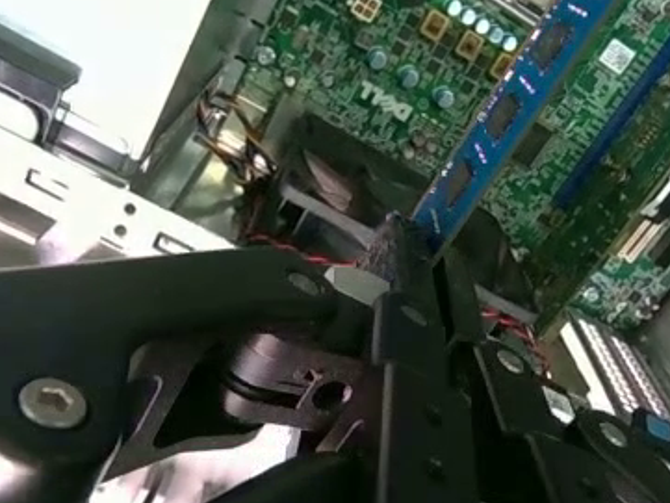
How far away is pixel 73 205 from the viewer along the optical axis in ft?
0.682

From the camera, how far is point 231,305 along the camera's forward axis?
100 millimetres

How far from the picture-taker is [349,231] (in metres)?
0.221

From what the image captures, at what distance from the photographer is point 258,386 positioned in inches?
4.26

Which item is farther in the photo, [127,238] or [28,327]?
[127,238]

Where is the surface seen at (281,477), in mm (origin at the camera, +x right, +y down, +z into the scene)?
(-6, 26, 82)

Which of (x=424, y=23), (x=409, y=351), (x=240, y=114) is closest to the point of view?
(x=409, y=351)

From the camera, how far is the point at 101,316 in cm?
8.7

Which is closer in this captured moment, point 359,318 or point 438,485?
point 438,485

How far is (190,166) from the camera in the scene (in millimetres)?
280

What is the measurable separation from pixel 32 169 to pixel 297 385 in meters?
0.128

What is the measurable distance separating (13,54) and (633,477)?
0.596 feet

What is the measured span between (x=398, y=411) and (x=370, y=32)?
27.3 cm

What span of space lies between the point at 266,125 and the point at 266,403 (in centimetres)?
22.0

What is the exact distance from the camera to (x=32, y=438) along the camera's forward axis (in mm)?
68

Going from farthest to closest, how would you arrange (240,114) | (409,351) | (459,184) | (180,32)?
(240,114), (180,32), (459,184), (409,351)

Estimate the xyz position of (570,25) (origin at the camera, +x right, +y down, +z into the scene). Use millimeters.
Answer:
(48, -45, 150)

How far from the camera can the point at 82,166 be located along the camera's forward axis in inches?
8.17

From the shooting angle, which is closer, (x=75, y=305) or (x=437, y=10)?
(x=75, y=305)

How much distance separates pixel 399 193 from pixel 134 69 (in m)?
0.109

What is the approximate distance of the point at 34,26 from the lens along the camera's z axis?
202 millimetres

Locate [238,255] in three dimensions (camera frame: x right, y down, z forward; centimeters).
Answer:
(-1.4, 0.1, 11.2)

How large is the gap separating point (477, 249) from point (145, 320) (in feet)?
0.648
